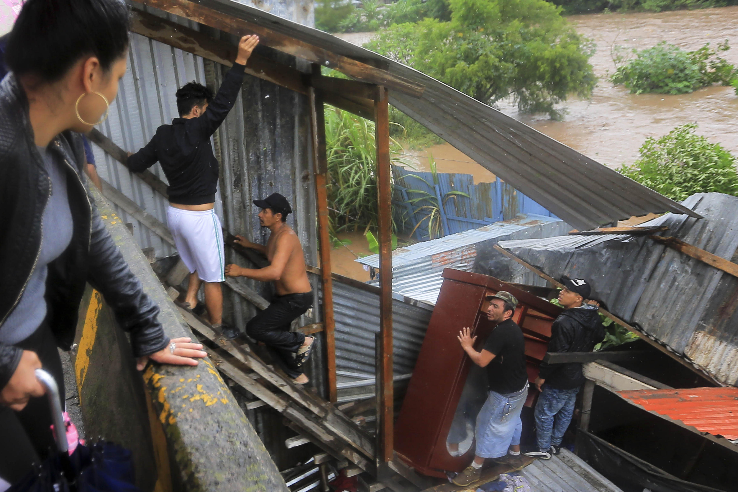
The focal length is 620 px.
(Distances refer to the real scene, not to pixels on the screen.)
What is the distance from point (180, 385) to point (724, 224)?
6.44 meters

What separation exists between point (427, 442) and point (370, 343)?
50.9 inches

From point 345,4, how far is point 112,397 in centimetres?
4686

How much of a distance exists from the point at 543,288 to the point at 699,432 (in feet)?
11.9

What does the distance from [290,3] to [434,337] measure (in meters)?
10.7

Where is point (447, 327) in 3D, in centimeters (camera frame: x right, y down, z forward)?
(83, 89, 685)

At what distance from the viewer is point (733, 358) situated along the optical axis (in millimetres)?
6300

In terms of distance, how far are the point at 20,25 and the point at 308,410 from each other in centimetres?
461

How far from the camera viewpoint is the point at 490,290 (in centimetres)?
676

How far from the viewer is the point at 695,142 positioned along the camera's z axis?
36.8ft

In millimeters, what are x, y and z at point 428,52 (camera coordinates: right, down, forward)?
(2027, -6806, 22489)

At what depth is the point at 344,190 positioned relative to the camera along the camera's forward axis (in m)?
14.4

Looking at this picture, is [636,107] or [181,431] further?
[636,107]

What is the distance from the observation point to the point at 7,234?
107 cm

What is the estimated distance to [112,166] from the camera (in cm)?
460

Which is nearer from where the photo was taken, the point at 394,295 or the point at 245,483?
the point at 245,483

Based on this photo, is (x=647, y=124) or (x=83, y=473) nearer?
(x=83, y=473)

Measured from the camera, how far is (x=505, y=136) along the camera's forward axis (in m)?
4.50

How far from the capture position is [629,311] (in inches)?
280

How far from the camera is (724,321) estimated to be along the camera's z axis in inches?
251

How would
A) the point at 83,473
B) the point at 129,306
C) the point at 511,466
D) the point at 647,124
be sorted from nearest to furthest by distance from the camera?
the point at 83,473 < the point at 129,306 < the point at 511,466 < the point at 647,124

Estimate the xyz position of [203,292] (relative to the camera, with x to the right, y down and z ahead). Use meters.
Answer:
(-1.42, 0.40, 5.19)

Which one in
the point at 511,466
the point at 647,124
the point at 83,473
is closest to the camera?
the point at 83,473
